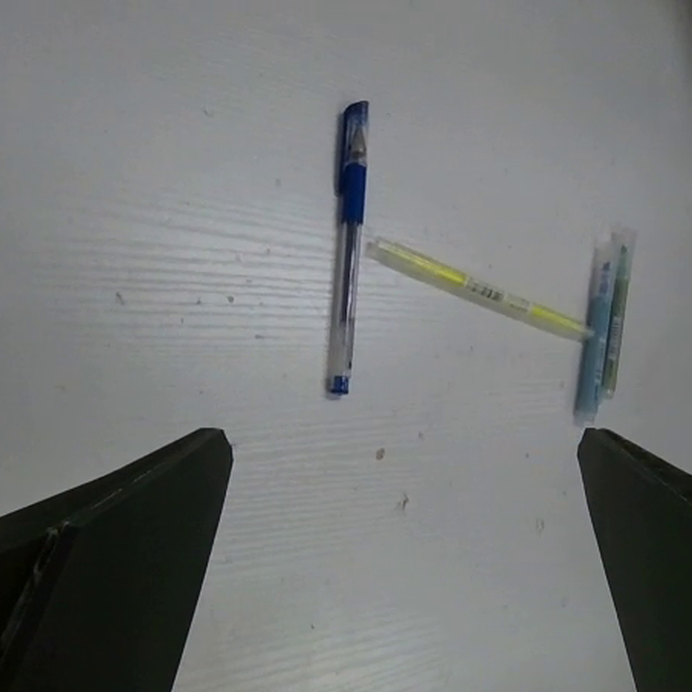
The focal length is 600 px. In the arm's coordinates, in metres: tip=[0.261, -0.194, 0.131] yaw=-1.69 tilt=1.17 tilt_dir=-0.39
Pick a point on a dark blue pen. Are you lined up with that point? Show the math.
Dark blue pen: at (346, 246)
Going straight down, the gripper lands at: (255, 464)
Gap right in the image ≈ 0.036 m
Gap up in the image ≈ 0.104 m
Image right, in the arm's axes = (cos(yaw), sin(yaw)) = (cos(-1.69), sin(-1.69)) = (-0.119, -0.993)
Image up, in the arm's axes = (-sin(yaw), cos(yaw)) = (0.993, -0.119)
Move = gap right × image right + gap up × image up = 0.036 × (-0.119, -0.993) + 0.104 × (0.993, -0.119) = (0.099, -0.048) m
Goal = tip + move = (0.261, -0.194) + (0.099, -0.048) = (0.360, -0.242) m
Length of the move = √(0.099² + (-0.048)²) = 0.110 m
Lined up (within 0.02 m)? 0.110 ≥ 0.02, so no
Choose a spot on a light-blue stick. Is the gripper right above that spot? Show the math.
Light-blue stick: at (599, 329)
Going straight down, the gripper lands at: (255, 464)
Gap right in the image ≈ 0.209 m
Gap up in the image ≈ 0.088 m
Image right, in the arm's axes = (cos(yaw), sin(yaw)) = (cos(-1.69), sin(-1.69)) = (-0.119, -0.993)
Image up, in the arm's axes = (-sin(yaw), cos(yaw)) = (0.993, -0.119)
Move = gap right × image right + gap up × image up = 0.209 × (-0.119, -0.993) + 0.088 × (0.993, -0.119) = (0.063, -0.218) m
Goal = tip + move = (0.261, -0.194) + (0.063, -0.218) = (0.324, -0.412) m
Length of the move = √(0.063² + (-0.218)²) = 0.227 m
Lined up (within 0.02 m)? 0.227 ≥ 0.02, so no
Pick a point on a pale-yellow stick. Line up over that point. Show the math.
Pale-yellow stick: at (475, 286)
Going straight down, the gripper lands at: (255, 464)
Gap right in the image ≈ 0.114 m
Gap up in the image ≈ 0.099 m
Image right, in the arm's axes = (cos(yaw), sin(yaw)) = (cos(-1.69), sin(-1.69)) = (-0.119, -0.993)
Image up, in the arm's axes = (-sin(yaw), cos(yaw)) = (0.993, -0.119)
Move = gap right × image right + gap up × image up = 0.114 × (-0.119, -0.993) + 0.099 × (0.993, -0.119) = (0.085, -0.125) m
Goal = tip + move = (0.261, -0.194) + (0.085, -0.125) = (0.346, -0.319) m
Length of the move = √(0.085² + (-0.125)²) = 0.151 m
Lined up to begin with (within 0.02 m)? 0.151 ≥ 0.02, so no
